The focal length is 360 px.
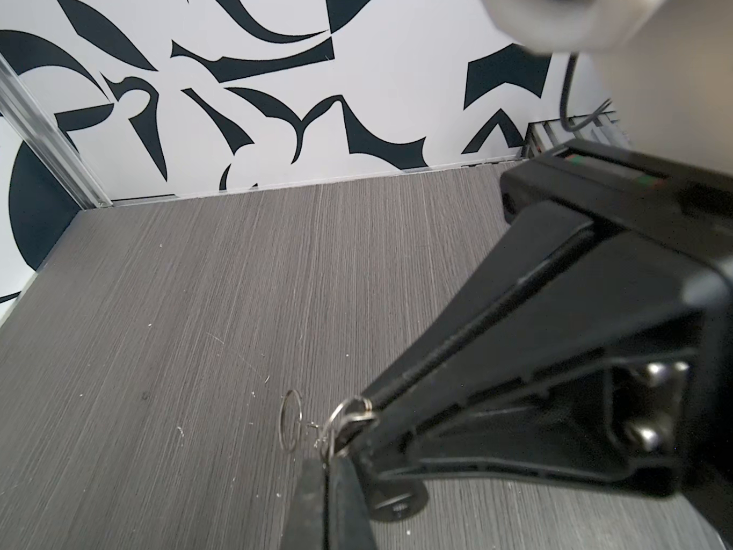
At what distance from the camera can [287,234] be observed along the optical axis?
0.46 metres

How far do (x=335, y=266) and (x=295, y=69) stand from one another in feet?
0.84

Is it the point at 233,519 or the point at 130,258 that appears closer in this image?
the point at 233,519

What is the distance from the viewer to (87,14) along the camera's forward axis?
414 millimetres

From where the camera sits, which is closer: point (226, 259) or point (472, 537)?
point (472, 537)

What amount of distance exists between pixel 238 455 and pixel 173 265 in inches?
10.37

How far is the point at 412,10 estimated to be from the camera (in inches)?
16.80

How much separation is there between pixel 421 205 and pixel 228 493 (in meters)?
0.36

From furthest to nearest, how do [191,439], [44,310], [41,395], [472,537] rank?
[44,310] → [41,395] → [191,439] → [472,537]

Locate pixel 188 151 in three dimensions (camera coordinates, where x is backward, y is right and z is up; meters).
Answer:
(-0.554, -0.291, 0.188)

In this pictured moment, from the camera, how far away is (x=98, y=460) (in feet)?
1.00

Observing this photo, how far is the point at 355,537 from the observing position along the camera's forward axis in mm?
67

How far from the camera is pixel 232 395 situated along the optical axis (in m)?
0.33

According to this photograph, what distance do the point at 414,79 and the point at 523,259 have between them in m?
0.45

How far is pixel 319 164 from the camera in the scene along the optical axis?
573 mm

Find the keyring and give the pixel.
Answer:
(346, 412)

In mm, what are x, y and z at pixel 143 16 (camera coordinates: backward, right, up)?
(-419, -280, 301)

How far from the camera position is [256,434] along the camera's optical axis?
30.9 centimetres
